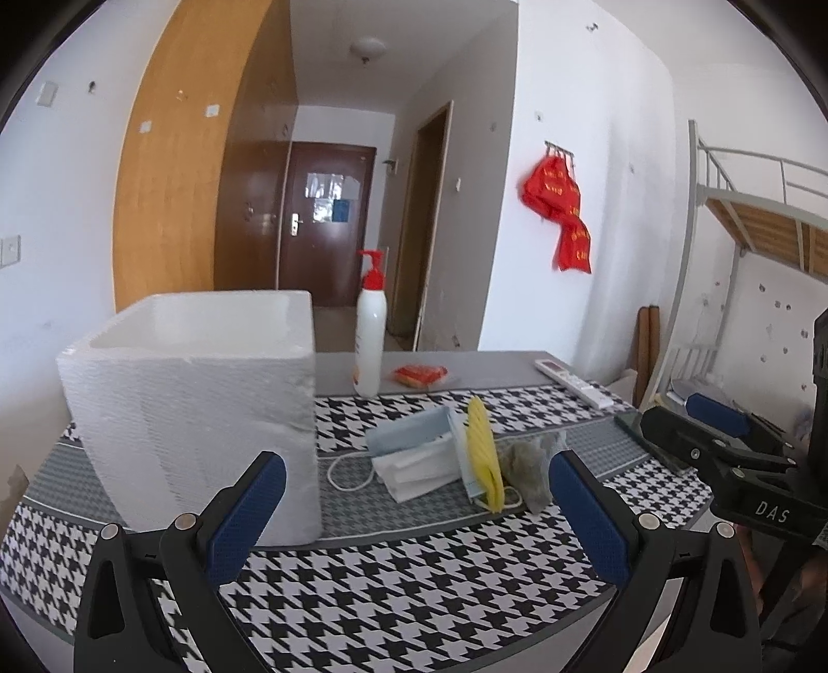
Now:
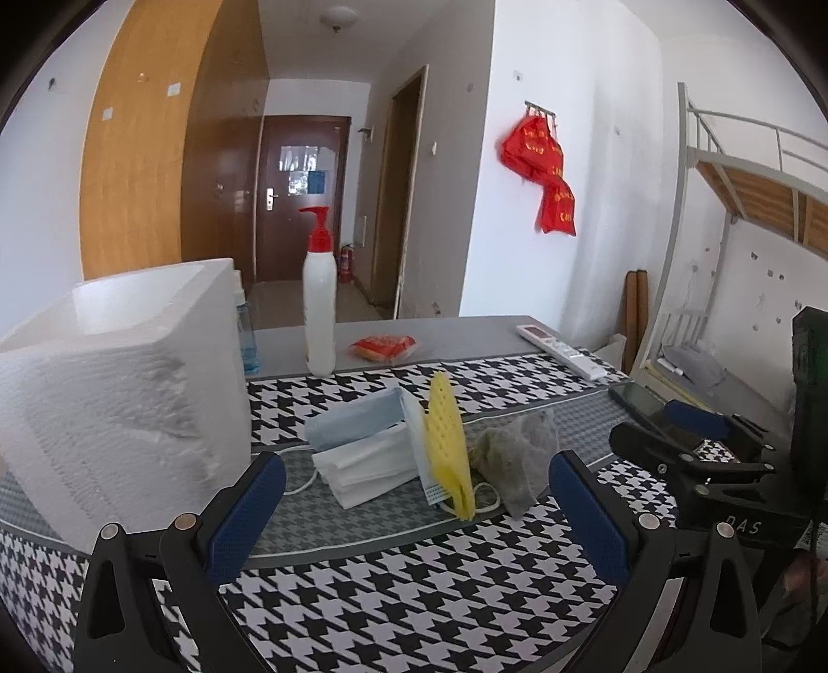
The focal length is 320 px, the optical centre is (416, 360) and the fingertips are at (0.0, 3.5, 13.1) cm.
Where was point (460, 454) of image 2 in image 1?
[494, 459]
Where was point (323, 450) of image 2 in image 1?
[380, 455]
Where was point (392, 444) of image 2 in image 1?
[439, 451]
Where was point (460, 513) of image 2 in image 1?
[492, 507]
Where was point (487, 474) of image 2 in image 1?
[511, 479]
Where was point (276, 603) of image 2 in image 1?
[342, 576]
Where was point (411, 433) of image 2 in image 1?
[456, 441]
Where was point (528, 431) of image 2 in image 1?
[544, 448]
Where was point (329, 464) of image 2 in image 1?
[389, 465]
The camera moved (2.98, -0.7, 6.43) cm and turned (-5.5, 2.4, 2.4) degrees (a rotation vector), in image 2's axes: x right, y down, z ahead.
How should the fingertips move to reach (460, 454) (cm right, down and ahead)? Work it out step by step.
Same point in image 1: (494, 459)
Lens distortion: too large to triangulate
Estimated depth: about 21.2 cm
Right of the camera: about 3.0 cm
Down from the camera: about 6.4 cm
From the fingertips = (right, down, depth) - fingertips = (3.0, 6.4, 21.2) - (0.0, 3.5, 13.1) = (3.0, 2.9, 8.1) cm
If I closed now, would that point be between the fingertips? no
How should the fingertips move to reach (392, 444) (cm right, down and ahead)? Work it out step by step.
Same point in image 1: (439, 451)
Lens distortion: small
Corrected for the turn = (439, 451) rotated by (5.5, -2.4, -2.4) degrees = (428, 418)
Parallax in x = 428 - 392 = 36 px
Pixels from centre = 428 - 416 = 12 px
Depth = (focal length * move right - pixels from centre * move ahead) / parallax = (320 * 2.98 - 12 * 6.43) / 36 = (953.6 - 77.16) / 36 = 876.44 / 36 = 24.3 cm
Right of the camera: about -1.9 cm
Down from the camera: about 6.6 cm
From the fingertips = (right, down, depth) - fingertips = (-1.9, 6.6, 24.3) - (0.0, 3.5, 13.1) = (-1.9, 3.1, 11.2) cm
If I closed now, would that point be between the fingertips? no
